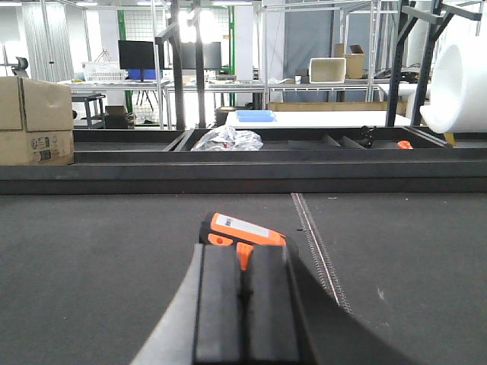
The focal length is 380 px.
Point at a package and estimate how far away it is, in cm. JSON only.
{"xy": [222, 138], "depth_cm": 168.8}
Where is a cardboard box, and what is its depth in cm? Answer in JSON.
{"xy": [36, 115], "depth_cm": 100.6}
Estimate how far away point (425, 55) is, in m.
1.925
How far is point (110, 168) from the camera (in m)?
0.958
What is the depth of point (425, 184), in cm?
95.6
